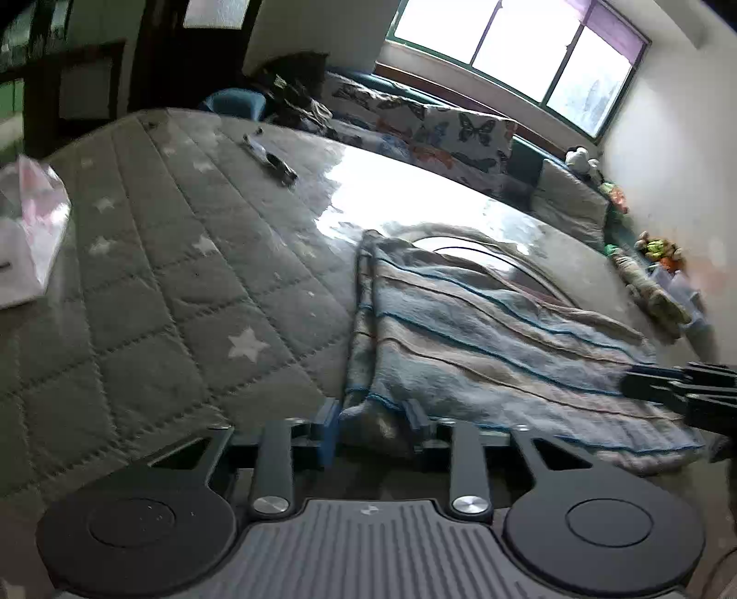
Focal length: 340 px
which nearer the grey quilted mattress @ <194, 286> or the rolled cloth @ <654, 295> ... the grey quilted mattress
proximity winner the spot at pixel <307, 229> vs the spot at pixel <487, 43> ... the spot at pixel <307, 229>
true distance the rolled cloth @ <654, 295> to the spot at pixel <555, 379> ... 46.5 cm
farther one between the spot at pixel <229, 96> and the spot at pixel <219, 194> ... the spot at pixel <229, 96>
